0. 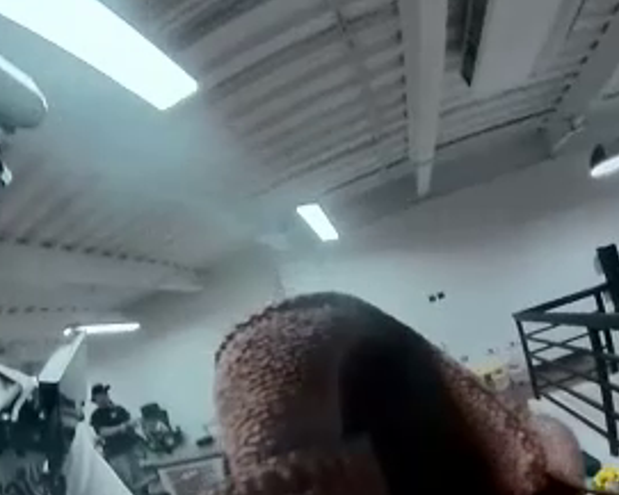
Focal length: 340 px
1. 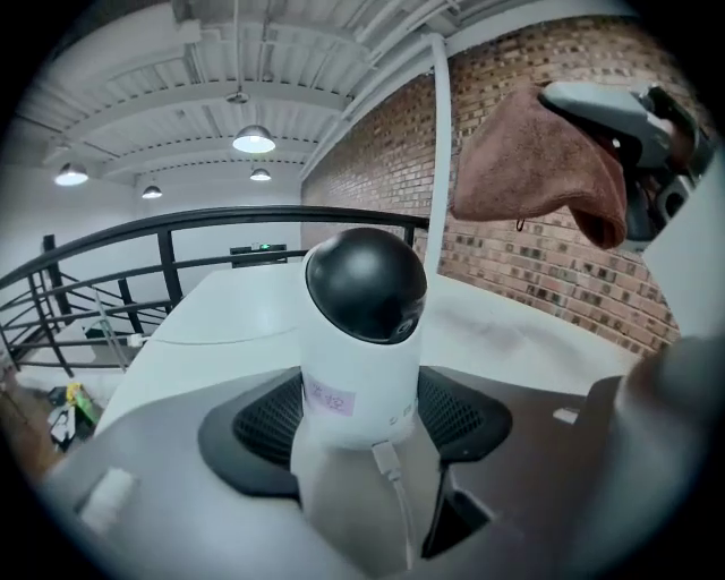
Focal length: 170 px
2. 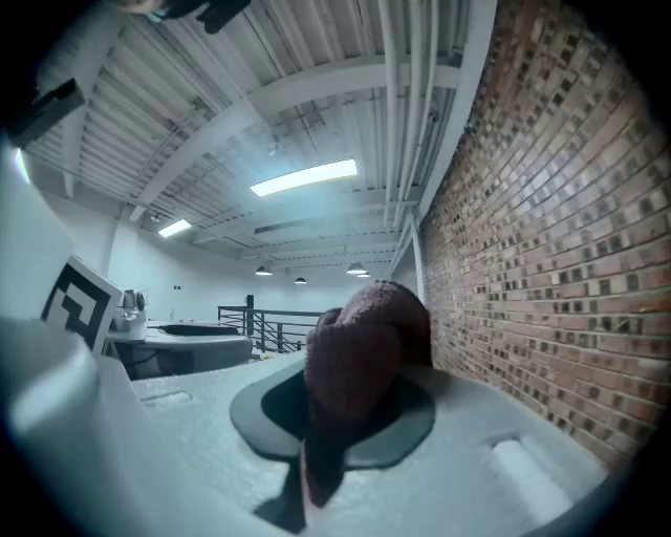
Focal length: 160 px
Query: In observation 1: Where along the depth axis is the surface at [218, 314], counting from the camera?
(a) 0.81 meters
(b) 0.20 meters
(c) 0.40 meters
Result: b
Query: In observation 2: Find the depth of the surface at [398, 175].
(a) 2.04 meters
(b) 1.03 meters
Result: a
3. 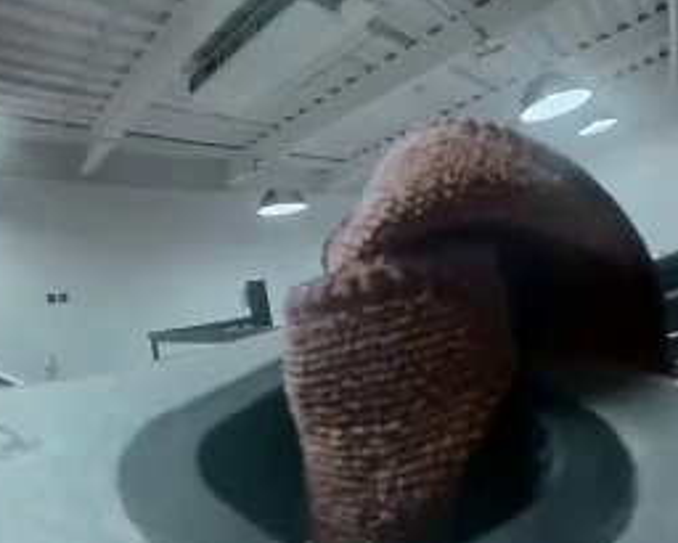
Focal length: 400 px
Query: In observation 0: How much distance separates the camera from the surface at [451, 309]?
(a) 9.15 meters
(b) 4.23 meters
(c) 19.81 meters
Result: b
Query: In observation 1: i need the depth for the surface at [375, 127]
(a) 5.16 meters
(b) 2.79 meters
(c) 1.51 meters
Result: c
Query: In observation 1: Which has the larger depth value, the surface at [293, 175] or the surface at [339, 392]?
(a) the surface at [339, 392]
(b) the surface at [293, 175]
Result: b
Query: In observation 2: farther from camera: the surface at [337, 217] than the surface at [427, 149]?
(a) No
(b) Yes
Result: b
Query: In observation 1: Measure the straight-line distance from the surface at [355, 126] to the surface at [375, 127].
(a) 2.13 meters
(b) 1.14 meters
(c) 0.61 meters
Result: c
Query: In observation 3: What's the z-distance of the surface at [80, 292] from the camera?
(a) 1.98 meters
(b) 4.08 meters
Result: b
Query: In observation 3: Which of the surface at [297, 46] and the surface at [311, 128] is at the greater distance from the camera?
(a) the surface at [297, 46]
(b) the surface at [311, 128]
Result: b
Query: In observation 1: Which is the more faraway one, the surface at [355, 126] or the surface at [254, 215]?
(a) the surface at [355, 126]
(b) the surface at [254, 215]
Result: a
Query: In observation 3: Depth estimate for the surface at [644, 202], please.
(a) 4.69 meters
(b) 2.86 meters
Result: a
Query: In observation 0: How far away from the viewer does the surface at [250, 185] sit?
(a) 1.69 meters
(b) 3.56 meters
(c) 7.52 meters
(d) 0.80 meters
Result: b
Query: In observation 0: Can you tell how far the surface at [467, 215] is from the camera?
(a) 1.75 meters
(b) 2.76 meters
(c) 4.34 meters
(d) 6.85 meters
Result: c
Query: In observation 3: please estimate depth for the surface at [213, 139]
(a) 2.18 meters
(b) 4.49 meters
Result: b
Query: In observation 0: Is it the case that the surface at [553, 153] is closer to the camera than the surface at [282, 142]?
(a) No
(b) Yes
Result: a
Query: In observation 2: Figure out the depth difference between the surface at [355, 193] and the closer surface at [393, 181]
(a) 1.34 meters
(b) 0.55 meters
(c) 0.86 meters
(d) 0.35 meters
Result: d
